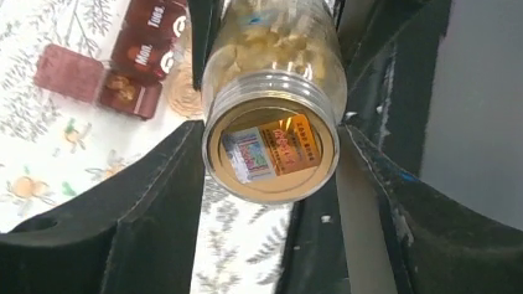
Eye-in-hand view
The camera sees the round shiny lid at (264, 171) at a depth of 14.3 cm.
Measured from the fingertips, the bottle at (275, 89) is 2.1 cm away.
